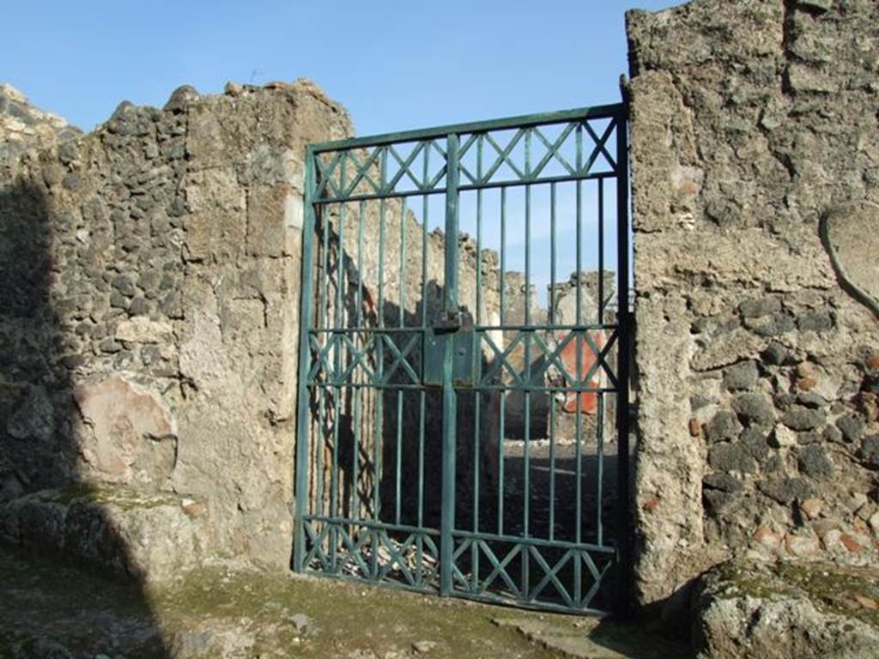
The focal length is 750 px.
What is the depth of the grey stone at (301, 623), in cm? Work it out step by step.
Edge pixels: (289, 616), (314, 631)
Physical size ≈ 13.7 cm
Size in the image = √((314 − 289)² + (631 − 616)²) = 29 px
Distance from the camera = focal length × physical size ÷ size in the image = 750 × 13.7 ÷ 29 = 354.3 cm
